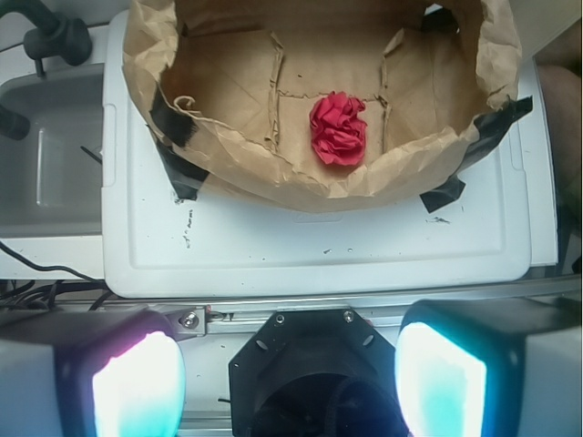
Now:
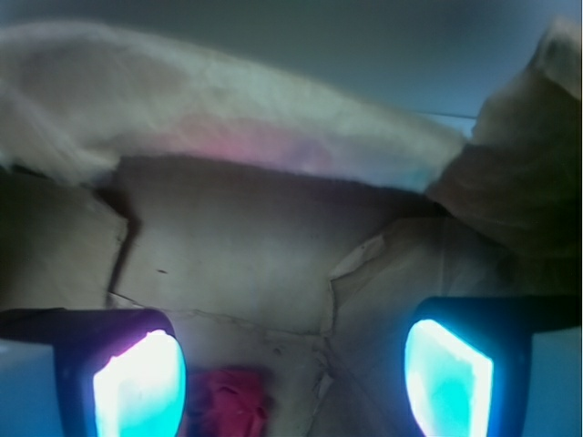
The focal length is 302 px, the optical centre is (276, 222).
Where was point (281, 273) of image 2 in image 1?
[357, 70]
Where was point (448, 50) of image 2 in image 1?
out of view
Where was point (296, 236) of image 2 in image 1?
[361, 53]
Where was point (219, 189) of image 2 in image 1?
[322, 36]
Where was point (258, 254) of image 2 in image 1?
[344, 63]
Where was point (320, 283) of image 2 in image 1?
[376, 72]
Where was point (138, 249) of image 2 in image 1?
[286, 68]
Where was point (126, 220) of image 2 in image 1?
[279, 54]
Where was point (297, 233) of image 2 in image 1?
[361, 51]
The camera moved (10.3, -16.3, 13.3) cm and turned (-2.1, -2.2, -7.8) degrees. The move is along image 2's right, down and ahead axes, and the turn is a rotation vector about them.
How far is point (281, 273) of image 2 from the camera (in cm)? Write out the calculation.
Same point in image 1: (357, 70)
Lens distortion: small
Without the rotation = (357, 70) rotated by (2.1, 2.2, 7.8) degrees = (393, 68)
Shift in y = 68 - 273 = -205 px
Pixels from centre = 68 - 222 = -154 px
Depth = (focal length * move down - pixels from centre * move ahead) / shift = (302 * (-16.3) - (-154) * 13.3) / (-205) = (-4922.6 - (-2048.2)) / (-205) = -2874.4 / (-205) = 14.0 cm
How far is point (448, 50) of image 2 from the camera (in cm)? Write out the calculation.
Same point in image 1: out of view, so can't triangulate
Estimated depth ~ 13.1 cm
